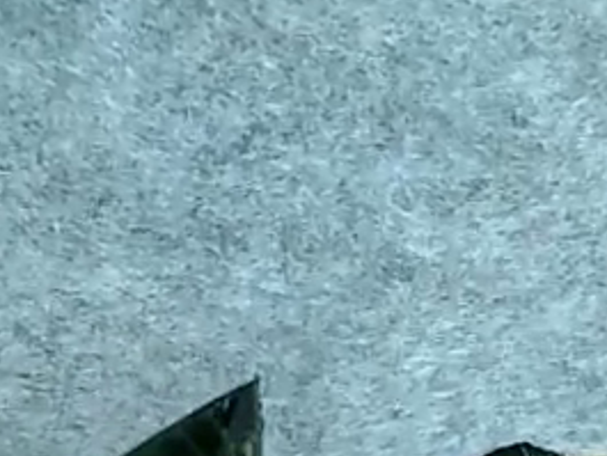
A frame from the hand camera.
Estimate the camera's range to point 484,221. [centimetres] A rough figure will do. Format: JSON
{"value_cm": 18}
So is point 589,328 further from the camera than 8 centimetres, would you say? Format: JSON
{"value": true}
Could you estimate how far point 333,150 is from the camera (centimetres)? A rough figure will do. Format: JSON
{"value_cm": 17}
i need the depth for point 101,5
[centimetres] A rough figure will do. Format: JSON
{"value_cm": 15}
